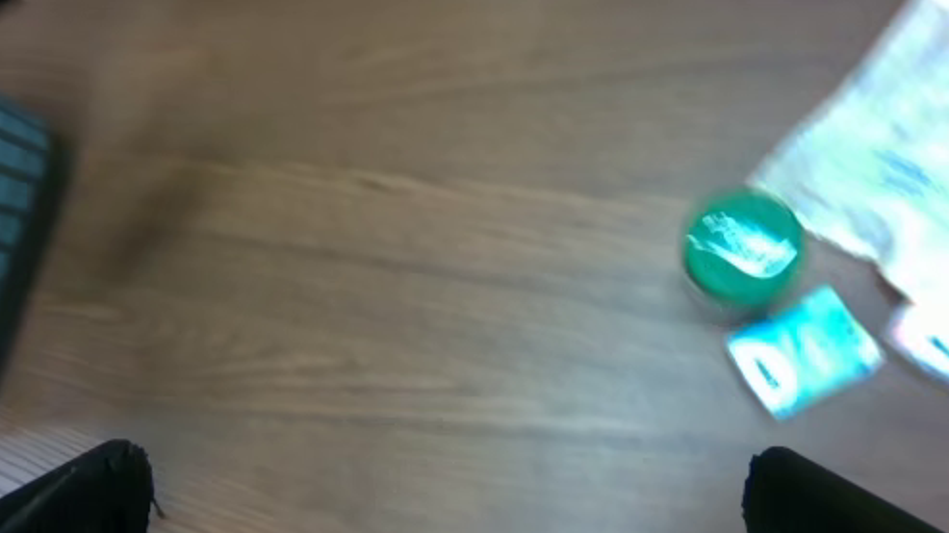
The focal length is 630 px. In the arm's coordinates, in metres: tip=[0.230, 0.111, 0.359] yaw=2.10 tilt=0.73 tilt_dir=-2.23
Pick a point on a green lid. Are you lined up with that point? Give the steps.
Green lid: pixel (742, 233)
Going straight down, the gripper lands at: (621, 416)
Error right in the picture ≈ 0.078 m
Error up in the picture ≈ 0.103 m
Picture right, in the arm's axes = (cos(yaw), sin(yaw)) = (cos(2.10), sin(2.10)) = (-0.505, 0.863)
Picture up, in the arm's axes = (-sin(yaw), cos(yaw)) = (-0.863, -0.505)
Move = error right * picture right + error up * picture up = 0.078 * (-0.505, 0.863) + 0.103 * (-0.863, -0.505) = (-0.128, 0.015) m
Target = tip + move = (0.230, 0.111) + (-0.128, 0.015) = (0.102, 0.126) m
Length of the move = sqrt((-0.128)^2 + 0.015^2) = 0.129 m
Lined up (within 0.02 m)? 0.129 >= 0.02, so no
